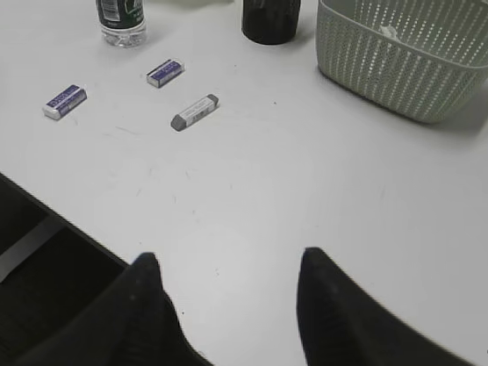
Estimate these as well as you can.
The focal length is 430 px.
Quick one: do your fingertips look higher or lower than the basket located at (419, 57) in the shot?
lower
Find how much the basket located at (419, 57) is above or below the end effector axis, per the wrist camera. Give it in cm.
up: 1.8 cm
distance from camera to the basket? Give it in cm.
43.6 cm
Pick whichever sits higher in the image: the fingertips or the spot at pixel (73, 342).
the fingertips
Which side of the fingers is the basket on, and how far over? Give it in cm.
right: 19.4 cm
